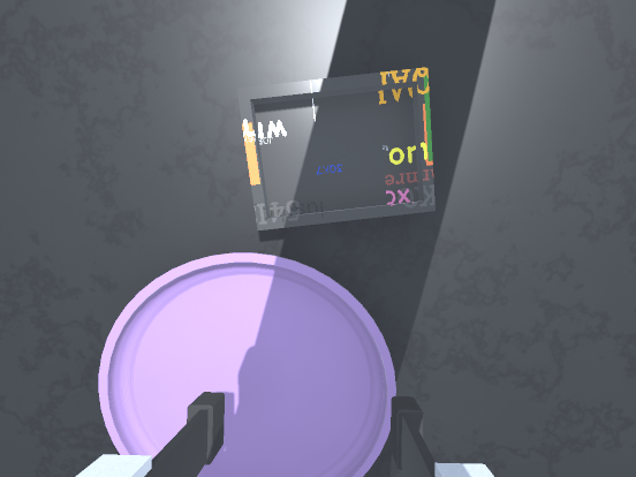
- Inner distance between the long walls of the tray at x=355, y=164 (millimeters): 49 millimeters
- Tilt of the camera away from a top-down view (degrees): 7 deg
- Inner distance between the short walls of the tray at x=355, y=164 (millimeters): 70 millimeters
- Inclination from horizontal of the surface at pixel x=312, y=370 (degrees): 0 deg
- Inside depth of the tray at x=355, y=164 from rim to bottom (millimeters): 8 millimeters
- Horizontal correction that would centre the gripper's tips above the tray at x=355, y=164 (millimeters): 112 millimeters
